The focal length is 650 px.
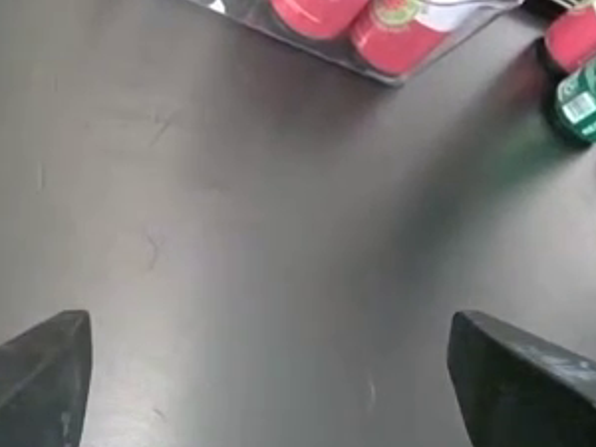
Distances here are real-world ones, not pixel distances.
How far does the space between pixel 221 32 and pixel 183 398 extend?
26.1 cm

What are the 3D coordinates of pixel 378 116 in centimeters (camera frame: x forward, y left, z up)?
(50.3, -5.8, 8.1)

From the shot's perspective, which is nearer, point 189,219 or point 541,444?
point 541,444

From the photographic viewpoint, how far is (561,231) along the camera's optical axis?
1.807ft

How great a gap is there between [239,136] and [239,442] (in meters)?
0.194

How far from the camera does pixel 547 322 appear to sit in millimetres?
495

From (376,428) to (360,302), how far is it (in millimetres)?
76

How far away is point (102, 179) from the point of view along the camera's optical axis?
0.361m

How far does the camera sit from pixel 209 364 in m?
0.345

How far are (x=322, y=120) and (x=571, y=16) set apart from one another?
311 millimetres

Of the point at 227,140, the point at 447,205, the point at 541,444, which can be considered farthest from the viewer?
the point at 447,205

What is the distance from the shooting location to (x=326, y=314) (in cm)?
39.8

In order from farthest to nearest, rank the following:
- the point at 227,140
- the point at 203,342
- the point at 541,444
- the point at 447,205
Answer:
the point at 447,205, the point at 227,140, the point at 203,342, the point at 541,444

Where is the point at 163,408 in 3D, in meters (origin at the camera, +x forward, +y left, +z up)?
(0.323, 0.069, -0.094)

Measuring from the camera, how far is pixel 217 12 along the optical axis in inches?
18.32

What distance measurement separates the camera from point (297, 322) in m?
0.385

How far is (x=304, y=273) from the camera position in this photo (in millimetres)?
404

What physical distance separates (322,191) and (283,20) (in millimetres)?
131

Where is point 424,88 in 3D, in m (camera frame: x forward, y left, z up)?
(0.547, -0.100, 0.110)

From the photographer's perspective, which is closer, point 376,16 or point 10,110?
point 10,110

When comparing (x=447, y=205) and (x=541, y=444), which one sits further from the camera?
(x=447, y=205)

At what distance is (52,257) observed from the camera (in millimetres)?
326
